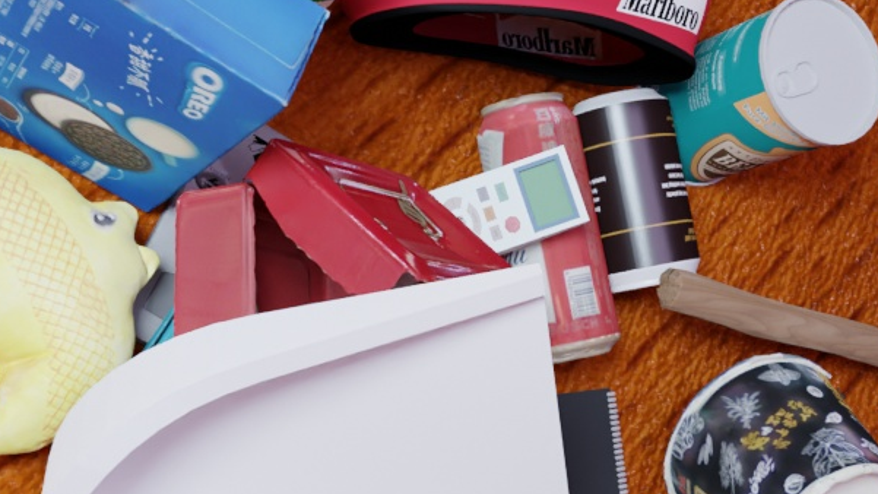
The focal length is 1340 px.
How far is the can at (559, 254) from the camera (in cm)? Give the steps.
Opposite edges: (522, 95), (574, 360)
Physical size across the view ≈ 17.5 cm
Apparent size = √((574 - 522)² + (360 - 95)²) = 270 px
Distance from the camera = focal length × physical size / apparent size = 1340 × 17.5 / 270 = 86.9 cm
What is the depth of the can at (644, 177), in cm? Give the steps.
Opposite edges: (617, 91), (657, 284)
Physical size across the view ≈ 13.2 cm
Apparent size = √((657 - 617)² + (284 - 91)²) = 197 px
Distance from the camera = focal length × physical size / apparent size = 1340 × 13.2 / 197 = 89.8 cm
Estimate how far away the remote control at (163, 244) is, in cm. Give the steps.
Opposite edges: (266, 125), (141, 343)
Physical size across the view ≈ 14.8 cm
Apparent size = √((266 - 141)² + (343 - 125)²) = 251 px
Distance from the camera = focal length × physical size / apparent size = 1340 × 14.8 / 251 = 79.0 cm
